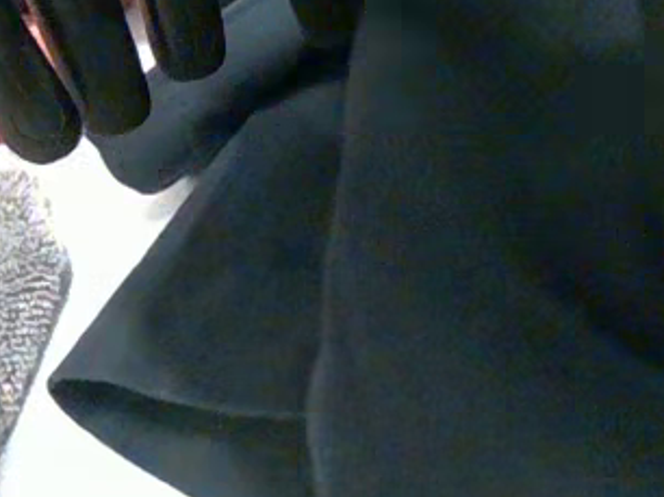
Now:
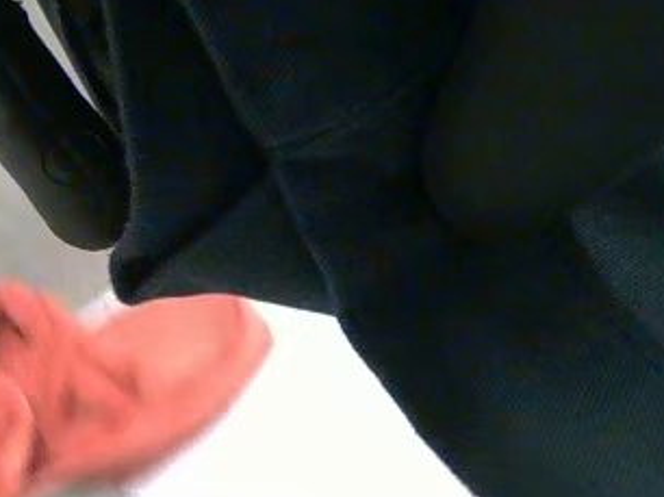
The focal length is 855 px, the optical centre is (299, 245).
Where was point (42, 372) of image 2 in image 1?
out of view
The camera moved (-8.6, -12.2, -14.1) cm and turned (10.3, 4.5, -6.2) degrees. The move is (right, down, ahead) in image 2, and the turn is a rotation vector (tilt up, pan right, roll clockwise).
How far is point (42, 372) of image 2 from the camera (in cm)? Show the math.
Match in image 1: out of view, so can't triangulate
Depth ≈ 56.0 cm
